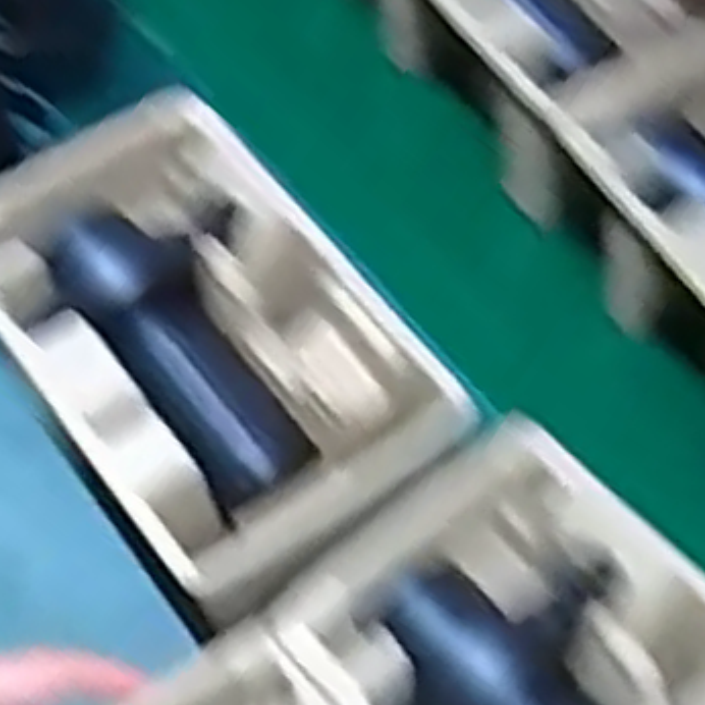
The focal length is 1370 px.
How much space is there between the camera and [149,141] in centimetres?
69.1

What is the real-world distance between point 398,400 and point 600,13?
0.931ft

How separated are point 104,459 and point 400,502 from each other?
123 millimetres

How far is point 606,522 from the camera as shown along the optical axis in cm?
54.7

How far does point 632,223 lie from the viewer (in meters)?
0.648

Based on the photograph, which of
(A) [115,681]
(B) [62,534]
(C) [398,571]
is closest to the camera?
(A) [115,681]

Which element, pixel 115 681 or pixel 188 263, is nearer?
pixel 115 681

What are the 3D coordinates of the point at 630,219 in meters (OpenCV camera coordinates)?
(0.132, -0.063, 0.648)

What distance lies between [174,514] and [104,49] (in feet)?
1.220

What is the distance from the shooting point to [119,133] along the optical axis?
695 millimetres

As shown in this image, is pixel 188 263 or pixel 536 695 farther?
pixel 188 263

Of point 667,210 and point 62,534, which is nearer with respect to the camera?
point 667,210

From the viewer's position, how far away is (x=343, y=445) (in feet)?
1.983

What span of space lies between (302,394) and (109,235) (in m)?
0.136

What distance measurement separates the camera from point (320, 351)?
2.084 feet

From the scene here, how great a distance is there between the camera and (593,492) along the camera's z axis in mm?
552

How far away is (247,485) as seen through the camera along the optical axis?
0.607 metres

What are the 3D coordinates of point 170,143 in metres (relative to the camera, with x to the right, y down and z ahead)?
(-0.088, -0.102, 0.687)

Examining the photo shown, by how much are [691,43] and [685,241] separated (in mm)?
145

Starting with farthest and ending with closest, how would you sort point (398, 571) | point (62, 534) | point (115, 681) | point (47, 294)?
1. point (62, 534)
2. point (47, 294)
3. point (398, 571)
4. point (115, 681)

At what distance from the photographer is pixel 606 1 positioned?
754 mm

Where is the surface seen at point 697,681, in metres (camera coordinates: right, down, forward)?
(0.137, 0.130, 0.529)

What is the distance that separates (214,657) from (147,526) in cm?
6.3
